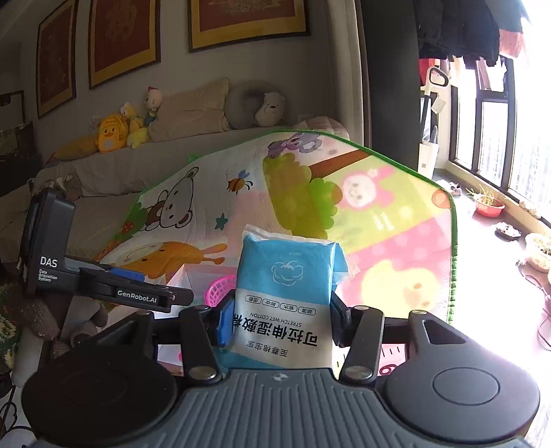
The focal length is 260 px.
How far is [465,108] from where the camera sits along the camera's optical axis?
2.490m

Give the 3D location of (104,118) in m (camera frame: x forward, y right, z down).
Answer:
(1.446, -1.182, -0.742)

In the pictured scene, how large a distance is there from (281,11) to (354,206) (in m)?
1.272

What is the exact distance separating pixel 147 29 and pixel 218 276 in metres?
1.753

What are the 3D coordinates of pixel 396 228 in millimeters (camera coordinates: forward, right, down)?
(433, 214, 7)

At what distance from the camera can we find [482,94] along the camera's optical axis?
201.6cm

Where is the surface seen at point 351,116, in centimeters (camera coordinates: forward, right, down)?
(80.2, 25.1, -35.7)

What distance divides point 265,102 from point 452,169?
2.917m

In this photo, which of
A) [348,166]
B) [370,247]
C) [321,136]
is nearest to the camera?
[370,247]

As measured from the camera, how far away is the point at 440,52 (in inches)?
47.44

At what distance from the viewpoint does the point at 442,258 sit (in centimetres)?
35.2

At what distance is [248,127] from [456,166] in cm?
287.6

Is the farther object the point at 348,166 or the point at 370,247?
the point at 348,166

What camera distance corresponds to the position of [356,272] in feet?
1.379

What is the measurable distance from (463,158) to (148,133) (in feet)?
11.787

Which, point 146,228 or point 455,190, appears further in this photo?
point 455,190

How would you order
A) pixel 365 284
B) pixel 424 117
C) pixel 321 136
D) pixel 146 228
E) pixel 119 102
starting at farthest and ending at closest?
1. pixel 119 102
2. pixel 424 117
3. pixel 146 228
4. pixel 321 136
5. pixel 365 284

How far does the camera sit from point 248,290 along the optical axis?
0.126 metres

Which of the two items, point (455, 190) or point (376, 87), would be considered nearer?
point (376, 87)

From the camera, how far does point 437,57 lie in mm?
1366

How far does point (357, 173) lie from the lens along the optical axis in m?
0.524

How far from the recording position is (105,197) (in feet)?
4.718

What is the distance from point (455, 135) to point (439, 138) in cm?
25.3
